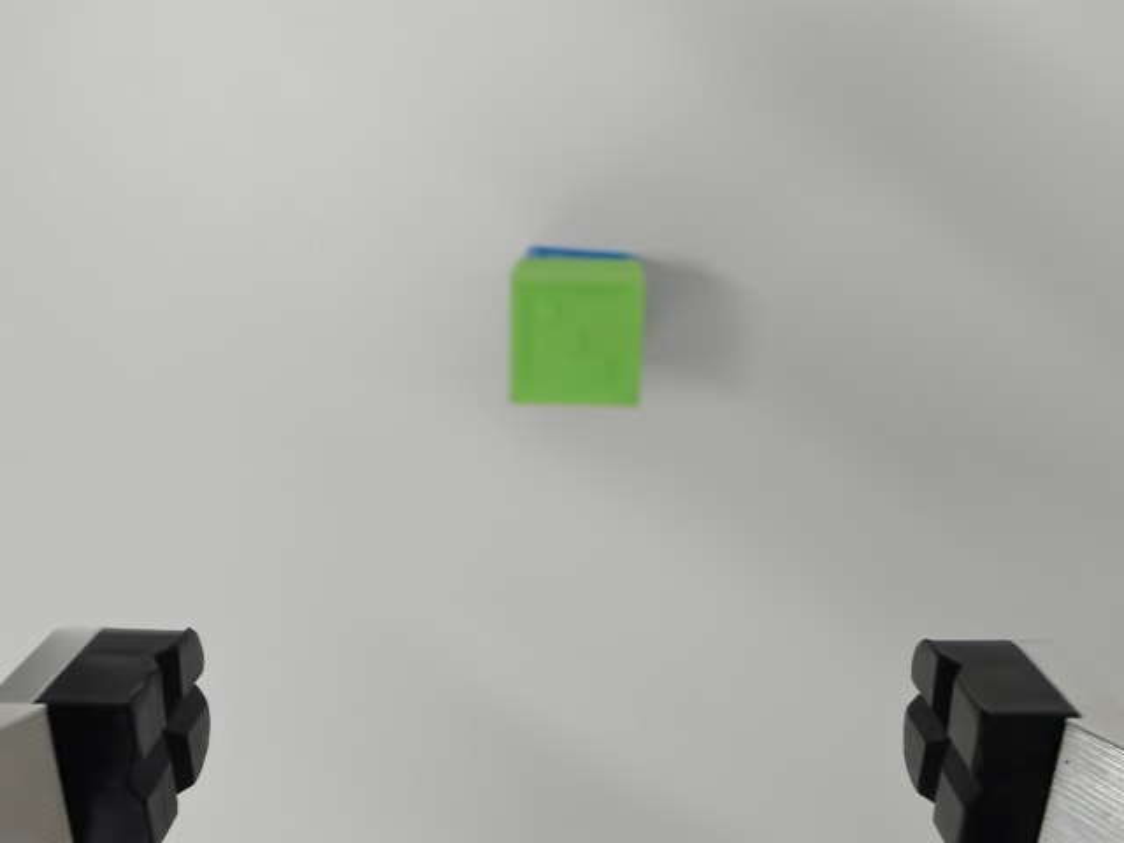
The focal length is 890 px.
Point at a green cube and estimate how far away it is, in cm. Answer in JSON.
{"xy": [575, 306], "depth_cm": 35.3}
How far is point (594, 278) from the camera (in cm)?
35.5
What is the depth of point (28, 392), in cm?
47.6
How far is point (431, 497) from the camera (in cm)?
48.8
